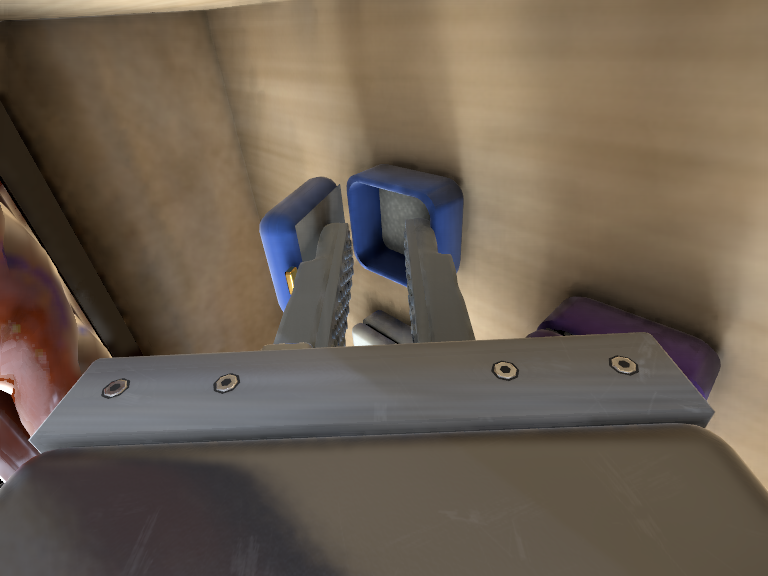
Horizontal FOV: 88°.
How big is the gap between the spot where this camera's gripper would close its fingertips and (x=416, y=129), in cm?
4.8

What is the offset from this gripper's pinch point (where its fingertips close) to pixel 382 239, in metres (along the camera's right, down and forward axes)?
(0.002, -0.005, 0.034)

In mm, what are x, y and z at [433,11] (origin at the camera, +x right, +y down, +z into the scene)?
(17, -93, 134)

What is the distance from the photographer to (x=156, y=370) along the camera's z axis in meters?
0.077

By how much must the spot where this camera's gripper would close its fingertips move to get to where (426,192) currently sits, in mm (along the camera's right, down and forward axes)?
(18, -16, -17)

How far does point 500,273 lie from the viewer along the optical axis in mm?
163

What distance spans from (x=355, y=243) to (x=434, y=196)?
0.174ft

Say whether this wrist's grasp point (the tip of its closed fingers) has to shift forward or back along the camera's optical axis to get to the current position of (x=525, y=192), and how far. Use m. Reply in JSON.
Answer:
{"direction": "back", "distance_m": 0.023}

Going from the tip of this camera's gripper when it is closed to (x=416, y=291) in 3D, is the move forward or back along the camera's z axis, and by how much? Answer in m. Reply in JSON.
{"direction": "back", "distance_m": 0.047}

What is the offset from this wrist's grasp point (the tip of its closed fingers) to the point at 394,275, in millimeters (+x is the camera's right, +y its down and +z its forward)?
(7, 13, 16)

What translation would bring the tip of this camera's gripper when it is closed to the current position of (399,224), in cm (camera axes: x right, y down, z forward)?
(0.9, -1.1, 2.1)

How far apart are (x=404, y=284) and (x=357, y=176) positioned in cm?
5.0

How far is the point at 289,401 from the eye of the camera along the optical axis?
0.068 meters

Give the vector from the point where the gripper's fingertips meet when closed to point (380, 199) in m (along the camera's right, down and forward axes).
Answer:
(0.001, -0.023, 0.022)

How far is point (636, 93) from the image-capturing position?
10.4 centimetres

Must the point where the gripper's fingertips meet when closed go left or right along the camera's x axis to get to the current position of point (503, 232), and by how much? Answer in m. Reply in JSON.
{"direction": "right", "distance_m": 0.048}

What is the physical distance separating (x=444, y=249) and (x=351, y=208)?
0.047 m

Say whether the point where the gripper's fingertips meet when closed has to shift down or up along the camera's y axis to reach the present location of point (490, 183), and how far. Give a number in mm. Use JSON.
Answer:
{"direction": "up", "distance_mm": 20}

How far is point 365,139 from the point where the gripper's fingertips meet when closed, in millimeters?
55

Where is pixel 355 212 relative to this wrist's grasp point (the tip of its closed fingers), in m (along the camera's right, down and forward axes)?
(-0.010, -0.015, 0.015)
